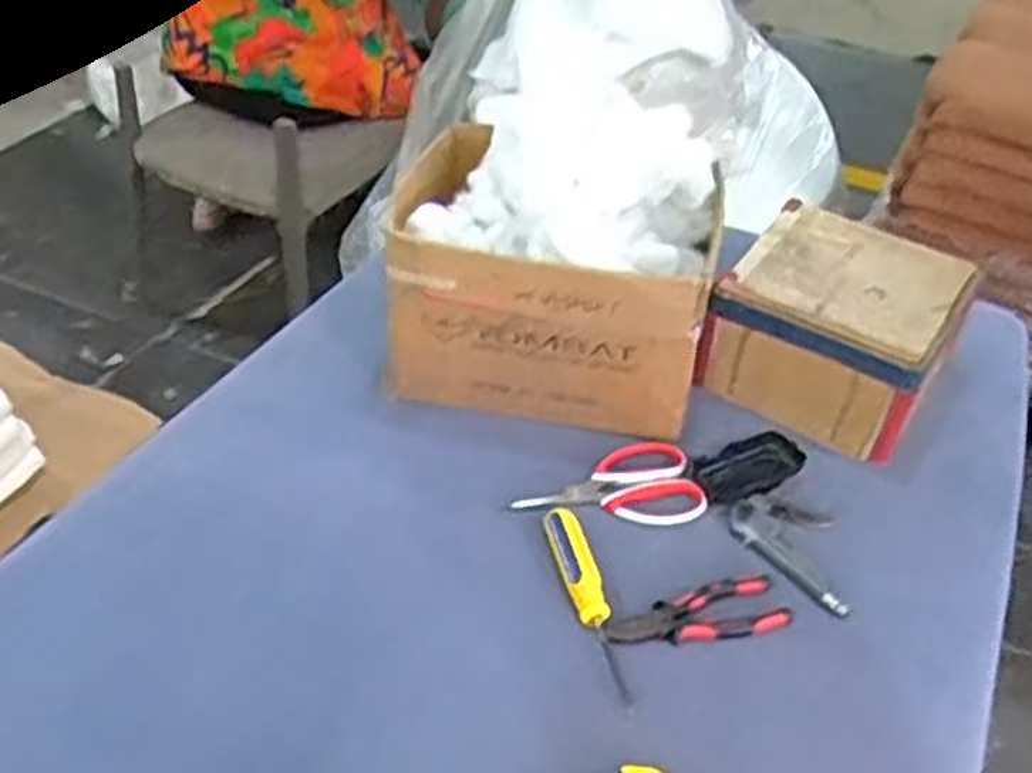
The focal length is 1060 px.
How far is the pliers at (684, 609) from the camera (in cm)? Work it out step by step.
Edges: (599, 633), (791, 610)
Actual size across the line of sight ≈ 15.8 cm
Size in pixels = √((791 − 599)² + (633 − 610)²) = 193 px
Distance = focal length × actual size ÷ size in pixels = 1060 × 15.8 ÷ 193 = 86.8 cm
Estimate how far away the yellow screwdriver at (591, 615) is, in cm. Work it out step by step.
Edges: (555, 507), (629, 708)
Actual size across the line of sight ≈ 17.5 cm
Size in pixels = √((629 − 555)² + (708 − 507)²) = 214 px
Distance = focal length × actual size ÷ size in pixels = 1060 × 17.5 ÷ 214 = 86.7 cm
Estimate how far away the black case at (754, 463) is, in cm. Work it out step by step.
Edges: (697, 484), (802, 450)
Actual size across the line of sight ≈ 10.4 cm
Size in pixels = √((802 − 697)² + (484 − 450)²) = 110 px
Distance = focal length × actual size ÷ size in pixels = 1060 × 10.4 ÷ 110 = 100.2 cm
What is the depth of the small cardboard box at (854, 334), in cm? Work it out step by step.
Edges: (722, 275), (933, 377)
Actual size across the line of sight ≈ 24.3 cm
Size in pixels = √((933 − 722)² + (377 − 275)²) = 234 px
Distance = focal length × actual size ÷ size in pixels = 1060 × 24.3 ÷ 234 = 110.1 cm
